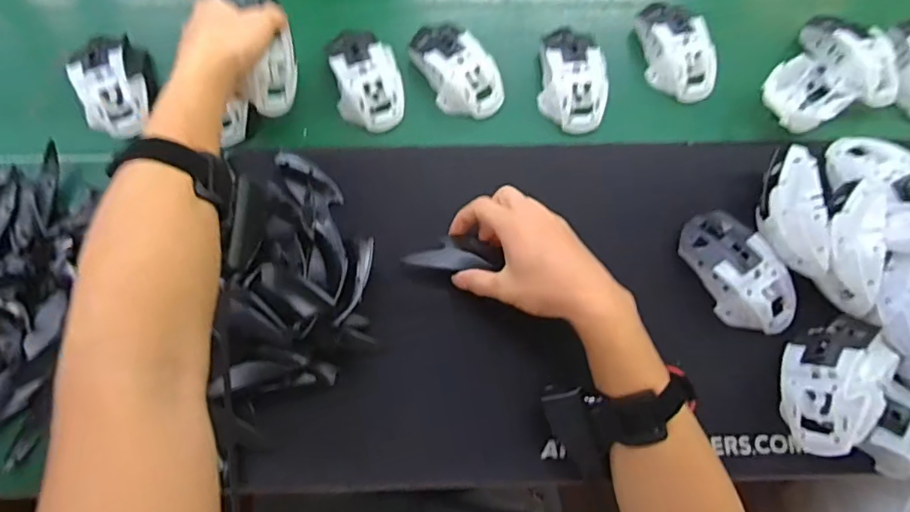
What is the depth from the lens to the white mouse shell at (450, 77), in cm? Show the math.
Edge pixels: (432, 25), (485, 118)
Physical size across the line of sight ≈ 10.7 cm
Size in pixels = √((485 − 432)² + (118 − 25)²) = 107 px
Focal length ≈ 550 px
Depth = focal length × physical size / size in pixels = 550 × 10.7 / 107 = 55.0 cm
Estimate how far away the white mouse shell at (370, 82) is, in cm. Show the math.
Edge pixels: (356, 30), (378, 134)
Physical size across the line of sight ≈ 10.4 cm
Size in pixels = √((378 − 356)² + (134 − 30)²) = 106 px
Depth = focal length × physical size / size in pixels = 550 × 10.4 / 106 = 54.0 cm
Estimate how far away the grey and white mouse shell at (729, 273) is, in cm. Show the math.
Edge pixels: (693, 216), (783, 331)
Physical size across the line of sight ≈ 12.6 cm
Size in pixels = √((783 − 693)² + (331 − 216)²) = 146 px
Depth = focal length × physical size / size in pixels = 550 × 12.6 / 146 = 47.5 cm
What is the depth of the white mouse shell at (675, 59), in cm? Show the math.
Edge pixels: (680, 6), (680, 102)
Physical size across the line of sight ≈ 9.8 cm
Size in pixels = 102 − 6 = 96 px
Depth = focal length × physical size / size in pixels = 550 × 9.8 / 96 = 56.1 cm
